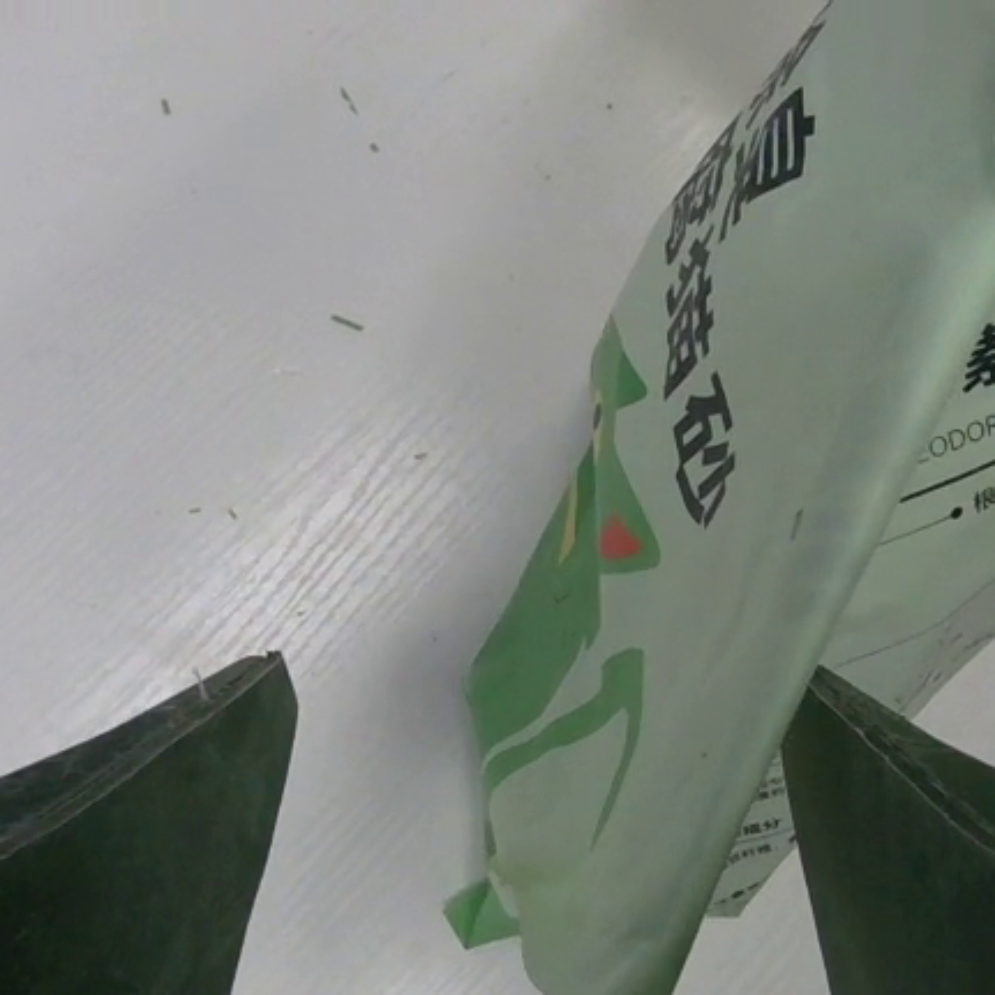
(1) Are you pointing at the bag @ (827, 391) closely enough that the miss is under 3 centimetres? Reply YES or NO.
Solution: NO
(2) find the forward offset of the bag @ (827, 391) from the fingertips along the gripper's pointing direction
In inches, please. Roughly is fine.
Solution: 1 inch forward.
